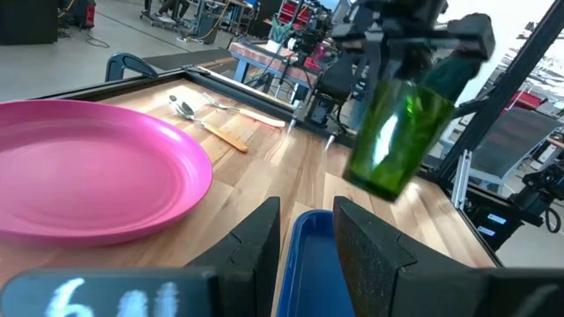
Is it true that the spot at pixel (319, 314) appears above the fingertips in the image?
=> No.
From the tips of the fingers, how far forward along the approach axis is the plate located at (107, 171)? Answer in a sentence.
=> The remaining forward travel before the fingers are even with the plate located at (107, 171) is 21.8 cm.
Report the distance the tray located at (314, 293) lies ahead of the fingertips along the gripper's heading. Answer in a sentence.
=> Counting only the direction the gripper points, the tray located at (314, 293) is ahead of the jaw tips by 13.2 cm.
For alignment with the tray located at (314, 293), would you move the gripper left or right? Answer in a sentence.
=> To bring the tool in line with the tray located at (314, 293), nudge it right.
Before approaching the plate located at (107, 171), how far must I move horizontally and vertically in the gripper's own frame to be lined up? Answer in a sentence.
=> The in-plane displacement from the gripper axis to the plate located at (107, 171) amounts to 22.4 cm left and 7.2 cm down.
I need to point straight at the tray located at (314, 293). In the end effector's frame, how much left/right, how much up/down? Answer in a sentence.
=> To center the tray located at (314, 293) on the tool axis, the gripper moves 2.0 cm right and 17.3 cm down.
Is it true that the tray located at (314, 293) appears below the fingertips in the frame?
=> Yes.
